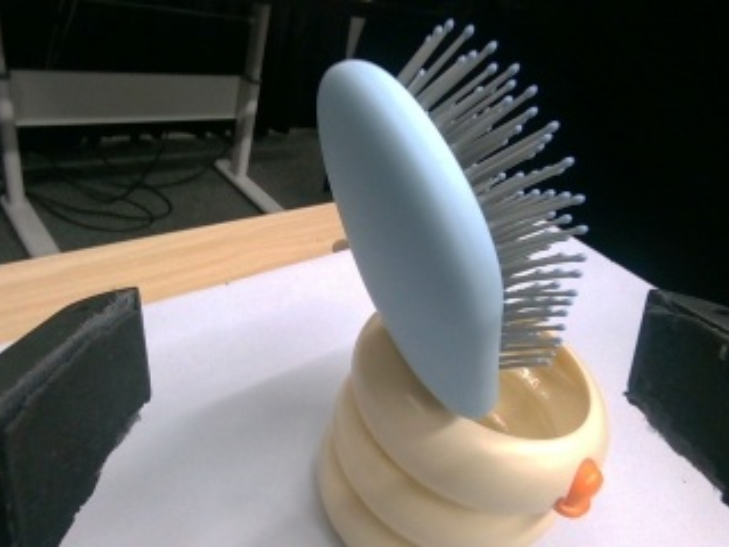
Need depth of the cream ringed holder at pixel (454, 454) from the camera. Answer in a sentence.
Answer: The camera depth at the cream ringed holder at pixel (454, 454) is 16.2 centimetres.
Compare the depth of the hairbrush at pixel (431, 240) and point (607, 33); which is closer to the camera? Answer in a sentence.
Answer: Of the hairbrush at pixel (431, 240) and point (607, 33), the camera is closer to the hairbrush at pixel (431, 240).
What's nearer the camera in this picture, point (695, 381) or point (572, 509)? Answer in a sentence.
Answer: Between point (695, 381) and point (572, 509), the lens is nearest to point (695, 381).
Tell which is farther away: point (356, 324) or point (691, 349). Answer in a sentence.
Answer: Seen from the camera, of point (356, 324) and point (691, 349) the further one is point (356, 324).
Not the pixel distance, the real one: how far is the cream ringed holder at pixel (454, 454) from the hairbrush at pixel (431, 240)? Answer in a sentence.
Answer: The hairbrush at pixel (431, 240) lies at a distance from the cream ringed holder at pixel (454, 454) of about 9.1 centimetres.
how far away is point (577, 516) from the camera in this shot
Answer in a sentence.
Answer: The distance between the lens and point (577, 516) is 17.2 centimetres.
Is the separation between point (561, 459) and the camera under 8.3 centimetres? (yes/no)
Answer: No
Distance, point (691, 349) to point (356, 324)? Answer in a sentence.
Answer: The distance from point (691, 349) to point (356, 324) is 27.2 centimetres.
